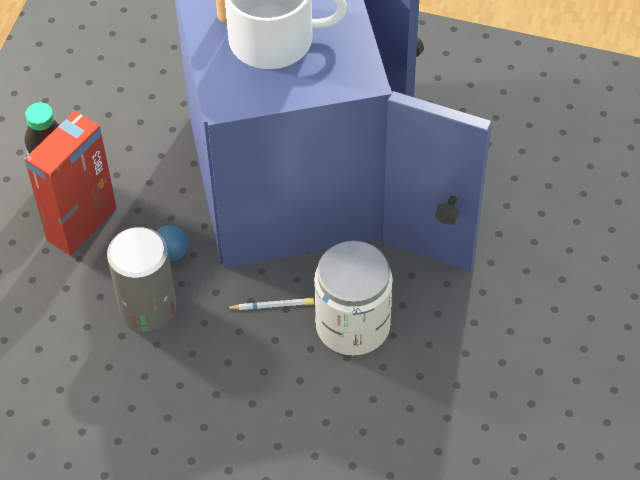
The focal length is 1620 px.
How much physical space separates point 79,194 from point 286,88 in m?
0.30

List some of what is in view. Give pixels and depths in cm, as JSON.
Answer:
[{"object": "ball", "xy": [174, 241], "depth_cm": 188.2}, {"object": "can", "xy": [142, 278], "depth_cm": 176.4}]

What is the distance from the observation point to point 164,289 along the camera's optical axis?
1.81m

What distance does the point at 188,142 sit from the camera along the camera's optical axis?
2011 millimetres

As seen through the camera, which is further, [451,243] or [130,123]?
[130,123]

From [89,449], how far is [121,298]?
6.72 inches

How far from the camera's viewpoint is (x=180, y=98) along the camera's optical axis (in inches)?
80.72

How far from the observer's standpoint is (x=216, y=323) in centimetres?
186.5

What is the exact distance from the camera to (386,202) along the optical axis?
6.069 feet

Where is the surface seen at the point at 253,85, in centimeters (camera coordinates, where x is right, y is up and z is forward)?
(-7.0, 16.3, 171.1)

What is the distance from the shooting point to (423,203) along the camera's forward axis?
1.82 meters

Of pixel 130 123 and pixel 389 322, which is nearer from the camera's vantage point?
pixel 389 322

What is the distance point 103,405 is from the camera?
180.7 cm

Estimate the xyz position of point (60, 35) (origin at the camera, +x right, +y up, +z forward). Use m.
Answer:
(-0.337, 0.266, 2.111)

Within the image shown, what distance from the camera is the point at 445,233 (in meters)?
1.85

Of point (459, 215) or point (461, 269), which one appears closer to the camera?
point (459, 215)

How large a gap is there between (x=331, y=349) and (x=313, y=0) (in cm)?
39.3

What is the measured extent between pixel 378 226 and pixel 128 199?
308 mm
